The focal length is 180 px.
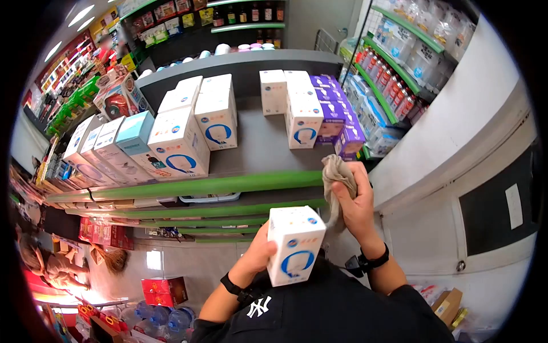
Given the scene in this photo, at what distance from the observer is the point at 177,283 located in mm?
1341

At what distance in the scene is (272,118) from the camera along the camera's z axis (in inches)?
18.84

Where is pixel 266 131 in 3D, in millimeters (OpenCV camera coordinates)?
(-24, -145, 476)

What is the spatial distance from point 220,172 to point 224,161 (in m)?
0.029

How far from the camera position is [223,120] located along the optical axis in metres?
0.338

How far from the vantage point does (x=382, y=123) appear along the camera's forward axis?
1109 mm

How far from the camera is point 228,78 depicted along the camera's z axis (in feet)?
1.171

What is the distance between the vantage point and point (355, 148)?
0.369m

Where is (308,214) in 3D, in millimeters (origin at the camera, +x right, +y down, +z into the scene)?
(53, 50, 276)

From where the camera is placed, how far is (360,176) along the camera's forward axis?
0.943 ft

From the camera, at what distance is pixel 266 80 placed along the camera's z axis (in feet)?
1.238

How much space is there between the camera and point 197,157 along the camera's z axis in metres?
0.338

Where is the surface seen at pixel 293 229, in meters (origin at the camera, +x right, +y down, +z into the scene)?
(0.026, 0.066, 0.245)
